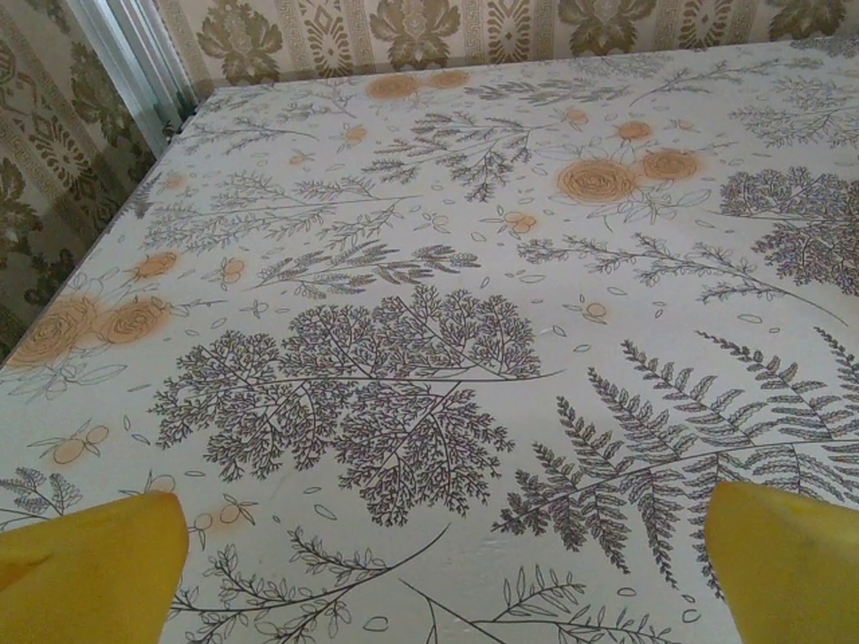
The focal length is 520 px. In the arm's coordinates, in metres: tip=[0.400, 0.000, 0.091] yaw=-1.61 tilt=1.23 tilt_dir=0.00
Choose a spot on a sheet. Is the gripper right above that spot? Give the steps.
Sheet: at (443, 338)
Where the gripper would land: (471, 626)
Error right in the picture: about -0.006 m
Error up in the picture: about 0.107 m
Picture right, in the arm's axes = (cos(yaw), sin(yaw)) = (cos(-1.61), sin(-1.61)) = (-0.039, -0.999)
Picture up, in the arm's axes = (-sin(yaw), cos(yaw)) = (0.999, -0.039)
Move = error right * picture right + error up * picture up = -0.006 * (-0.039, -0.999) + 0.107 * (0.999, -0.039) = (0.107, 0.002) m
Target = tip + move = (0.400, 0.000) + (0.107, 0.002) = (0.507, 0.002) m
Distance to move = sqrt(0.107^2 + 0.002^2) = 0.107 m
Lined up (within 0.02 m)? 0.107 >= 0.02, so no
